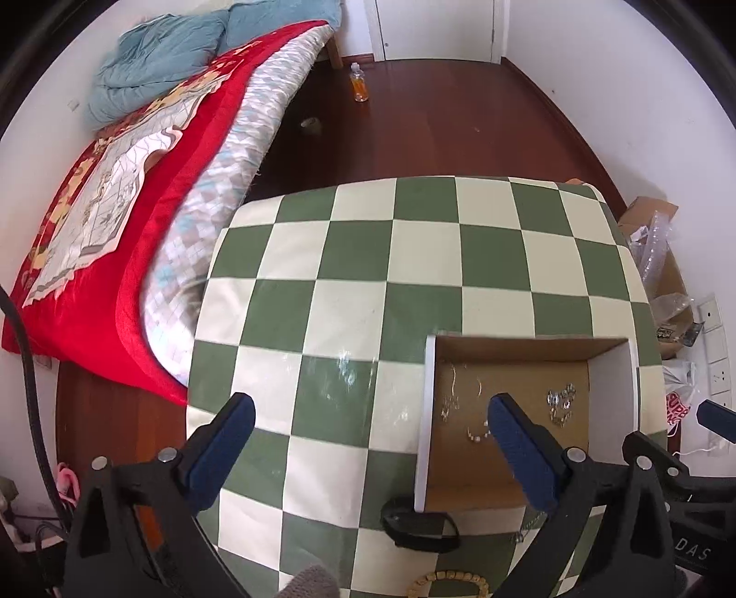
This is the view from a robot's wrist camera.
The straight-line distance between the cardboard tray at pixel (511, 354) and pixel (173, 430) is 96.1 centimeters.
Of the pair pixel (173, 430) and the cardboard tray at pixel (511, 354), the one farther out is pixel (173, 430).
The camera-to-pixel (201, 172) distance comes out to 39.4 centimeters.
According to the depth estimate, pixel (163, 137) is 41.4 centimeters from the camera.
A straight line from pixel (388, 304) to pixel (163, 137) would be 63.3 centimeters long.
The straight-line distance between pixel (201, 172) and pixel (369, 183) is 31.6 centimeters.
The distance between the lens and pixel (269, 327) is 28.6 centimeters.
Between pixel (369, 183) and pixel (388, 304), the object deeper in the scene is pixel (369, 183).
